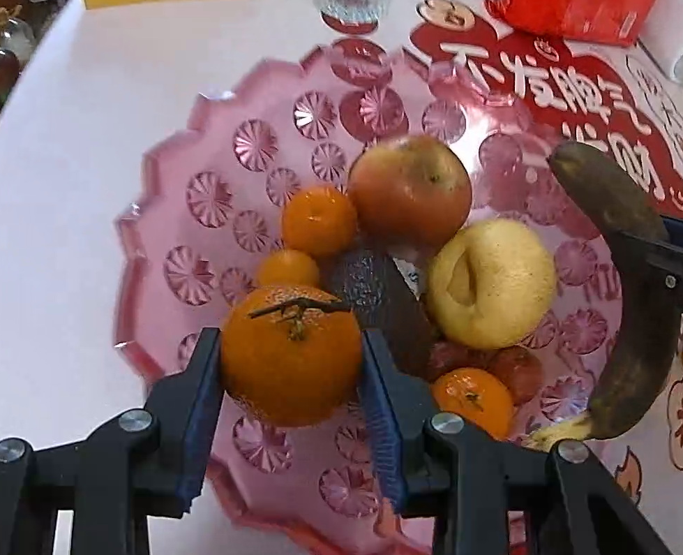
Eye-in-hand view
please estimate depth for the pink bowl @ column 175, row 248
18.8 centimetres
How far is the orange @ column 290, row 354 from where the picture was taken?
10.1 centimetres
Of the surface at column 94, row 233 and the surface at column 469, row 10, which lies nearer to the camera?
The surface at column 94, row 233
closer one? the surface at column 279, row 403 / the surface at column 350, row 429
The surface at column 279, row 403
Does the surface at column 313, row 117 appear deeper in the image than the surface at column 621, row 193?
Yep
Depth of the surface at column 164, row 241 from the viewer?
18.3 centimetres
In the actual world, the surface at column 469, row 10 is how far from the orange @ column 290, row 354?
47.6 centimetres
